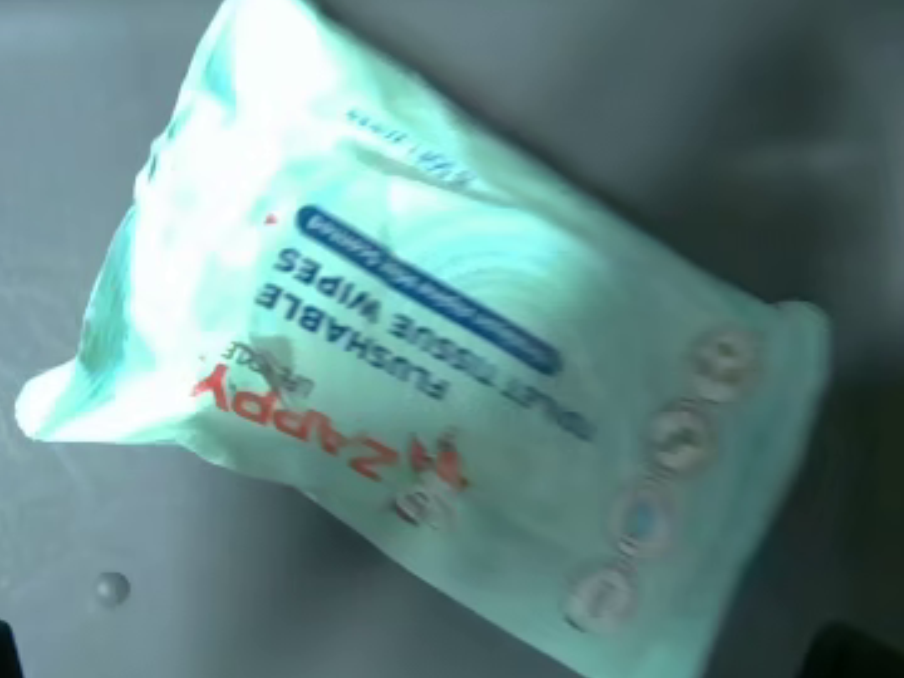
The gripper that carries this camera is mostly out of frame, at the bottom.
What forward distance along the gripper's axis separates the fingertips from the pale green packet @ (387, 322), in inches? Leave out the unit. 1.8
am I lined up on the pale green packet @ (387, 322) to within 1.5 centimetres No
